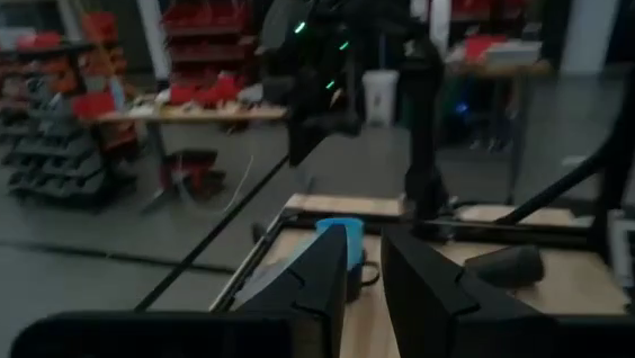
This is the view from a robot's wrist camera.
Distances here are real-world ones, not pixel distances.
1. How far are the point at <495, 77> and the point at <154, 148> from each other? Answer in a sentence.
A string stretched from the point at <495, 77> to the point at <154, 148> would measure 8.7 ft.
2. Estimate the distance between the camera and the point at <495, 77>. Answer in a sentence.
The point at <495, 77> sits 7.4 ft from the camera.
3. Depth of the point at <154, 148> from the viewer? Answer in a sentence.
The point at <154, 148> sits 10.2 ft from the camera.
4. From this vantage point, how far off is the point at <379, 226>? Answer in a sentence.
Looking through the camera, the point at <379, 226> is about 3.0 ft away.
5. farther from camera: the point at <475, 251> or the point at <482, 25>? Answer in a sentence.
Given the point at <475, 251> and the point at <482, 25>, the farther one from the lens is the point at <482, 25>.
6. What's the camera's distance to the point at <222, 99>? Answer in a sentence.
In this image, the depth of the point at <222, 99> is roughly 9.3 ft.
